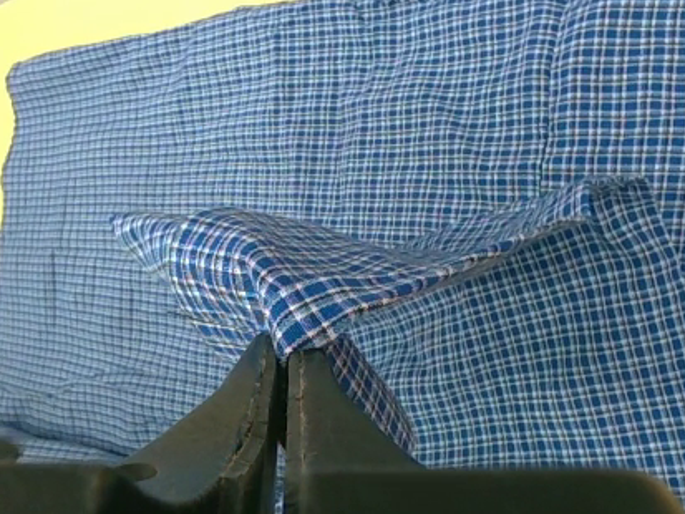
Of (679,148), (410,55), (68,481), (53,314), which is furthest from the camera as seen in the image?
(53,314)

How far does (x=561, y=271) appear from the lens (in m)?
0.289

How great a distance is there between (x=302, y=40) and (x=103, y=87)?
0.653ft

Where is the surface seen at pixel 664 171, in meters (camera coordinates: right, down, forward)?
(0.135, -0.036, 0.281)

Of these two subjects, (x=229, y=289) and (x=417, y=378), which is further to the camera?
(x=417, y=378)

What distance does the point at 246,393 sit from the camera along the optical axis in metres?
0.103

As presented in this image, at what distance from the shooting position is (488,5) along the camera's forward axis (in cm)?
32.3

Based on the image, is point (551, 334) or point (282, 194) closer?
point (551, 334)

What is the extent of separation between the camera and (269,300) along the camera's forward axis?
148mm

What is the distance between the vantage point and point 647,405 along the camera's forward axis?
0.910 feet

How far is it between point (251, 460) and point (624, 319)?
0.241 m

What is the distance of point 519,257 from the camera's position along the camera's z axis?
297mm

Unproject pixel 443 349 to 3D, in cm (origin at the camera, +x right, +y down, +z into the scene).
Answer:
(4.9, 4.5, 32.1)

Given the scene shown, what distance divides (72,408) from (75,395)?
1.2cm

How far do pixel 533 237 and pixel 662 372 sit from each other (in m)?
0.080

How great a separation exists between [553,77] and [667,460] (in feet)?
0.566

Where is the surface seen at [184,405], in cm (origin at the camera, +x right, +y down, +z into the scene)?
(-10.6, 10.0, 43.5)

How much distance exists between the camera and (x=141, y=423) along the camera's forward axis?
457 mm

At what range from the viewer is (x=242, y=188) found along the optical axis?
1.351 feet

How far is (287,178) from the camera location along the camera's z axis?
39.0 cm

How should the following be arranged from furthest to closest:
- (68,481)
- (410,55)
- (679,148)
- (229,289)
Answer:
(410,55) → (679,148) → (229,289) → (68,481)

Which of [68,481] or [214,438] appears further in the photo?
[214,438]

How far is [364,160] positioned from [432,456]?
0.522 feet
